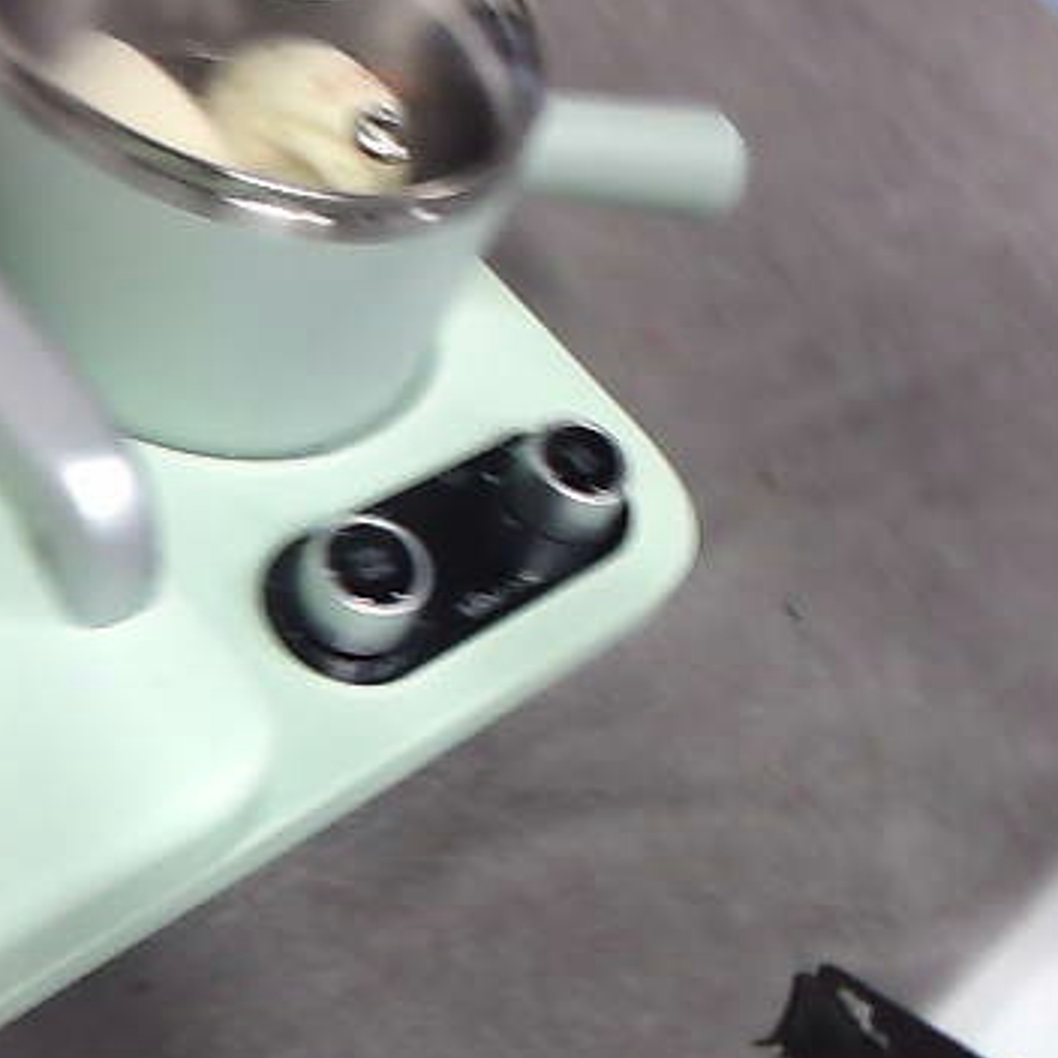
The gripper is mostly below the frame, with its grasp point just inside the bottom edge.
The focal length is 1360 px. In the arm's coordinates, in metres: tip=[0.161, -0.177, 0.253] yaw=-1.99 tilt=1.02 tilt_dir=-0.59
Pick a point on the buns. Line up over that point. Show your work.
Buns: pixel (293, 100)
Where the gripper would land: below the image
Error right in the image: about -0.003 m
Error up in the image: about 0.270 m
Image right, in the arm's axes = (cos(yaw), sin(yaw)) = (cos(-1.99), sin(-1.99)) = (-0.407, -0.913)
Image up, in the arm's axes = (-sin(yaw), cos(yaw)) = (0.913, -0.407)
Move = error right * image right + error up * image up = -0.003 * (-0.407, -0.913) + 0.270 * (0.913, -0.407) = (0.248, -0.107) m
Target = tip + move = (0.161, -0.177) + (0.248, -0.107) = (0.409, -0.284) m
Distance to move = sqrt(0.248^2 + (-0.107)^2) = 0.270 m
Lined up already (within 0.02 m)? 0.270 >= 0.02, so no
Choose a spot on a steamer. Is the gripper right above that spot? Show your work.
Steamer: pixel (235, 296)
Where the gripper would land: below the image
Error right in the image: about -0.010 m
Error up in the image: about 0.222 m
Image right, in the arm's axes = (cos(yaw), sin(yaw)) = (cos(-1.99), sin(-1.99)) = (-0.407, -0.913)
Image up, in the arm's axes = (-sin(yaw), cos(yaw)) = (0.913, -0.407)
Move = error right * image right + error up * image up = -0.010 * (-0.407, -0.913) + 0.222 * (0.913, -0.407) = (0.207, -0.081) m
Target = tip + move = (0.161, -0.177) + (0.207, -0.081) = (0.368, -0.258) m
Distance to move = sqrt(0.207^2 + (-0.081)^2) = 0.222 m
Lined up (within 0.02 m)? 0.222 >= 0.02, so no
